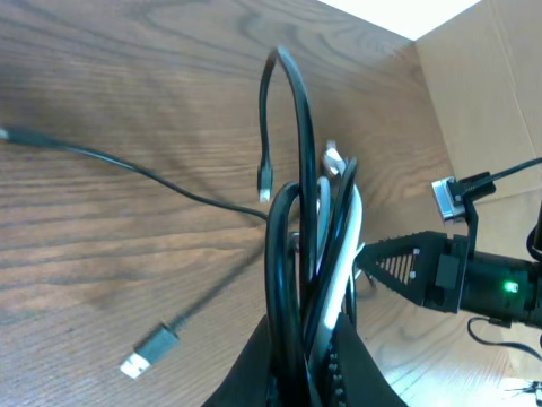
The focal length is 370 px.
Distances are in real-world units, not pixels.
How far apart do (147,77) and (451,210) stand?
12.24 inches

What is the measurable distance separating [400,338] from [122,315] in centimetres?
40.0

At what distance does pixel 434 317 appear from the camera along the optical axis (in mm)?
606

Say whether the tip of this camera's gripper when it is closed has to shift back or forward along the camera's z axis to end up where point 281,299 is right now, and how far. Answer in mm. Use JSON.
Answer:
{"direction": "back", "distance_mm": 23}

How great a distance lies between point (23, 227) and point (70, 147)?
0.068m

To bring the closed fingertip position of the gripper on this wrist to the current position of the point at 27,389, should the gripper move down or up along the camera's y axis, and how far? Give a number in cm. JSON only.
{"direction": "down", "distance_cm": 8.3}

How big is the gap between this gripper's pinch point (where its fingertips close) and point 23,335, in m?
0.233

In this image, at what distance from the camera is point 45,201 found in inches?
10.85

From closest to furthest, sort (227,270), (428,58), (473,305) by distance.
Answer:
(473,305) < (227,270) < (428,58)

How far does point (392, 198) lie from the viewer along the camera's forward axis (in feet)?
1.979

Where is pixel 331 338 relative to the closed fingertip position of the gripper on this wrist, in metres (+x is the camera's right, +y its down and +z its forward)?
(0.005, -0.005, -0.017)

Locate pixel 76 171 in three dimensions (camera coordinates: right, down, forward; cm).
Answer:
(-14.8, -2.5, 29.4)

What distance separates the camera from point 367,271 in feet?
1.112

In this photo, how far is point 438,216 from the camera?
0.710 m

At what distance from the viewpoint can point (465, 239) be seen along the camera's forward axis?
0.293 m

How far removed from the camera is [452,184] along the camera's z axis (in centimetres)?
33.2

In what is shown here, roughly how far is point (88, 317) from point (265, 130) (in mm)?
257

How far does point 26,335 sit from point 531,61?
2.876 ft

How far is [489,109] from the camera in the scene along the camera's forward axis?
744mm

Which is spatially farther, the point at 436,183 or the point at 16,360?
the point at 436,183

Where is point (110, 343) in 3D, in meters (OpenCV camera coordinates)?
(-0.118, 0.103, 0.280)

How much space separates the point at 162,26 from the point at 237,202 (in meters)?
0.192

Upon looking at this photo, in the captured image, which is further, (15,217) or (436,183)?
(436,183)

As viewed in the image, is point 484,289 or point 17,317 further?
point 484,289

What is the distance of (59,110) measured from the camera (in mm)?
296

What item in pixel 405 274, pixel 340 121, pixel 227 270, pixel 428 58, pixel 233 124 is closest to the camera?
pixel 405 274

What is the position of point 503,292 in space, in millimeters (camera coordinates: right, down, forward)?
(190, 73, 282)
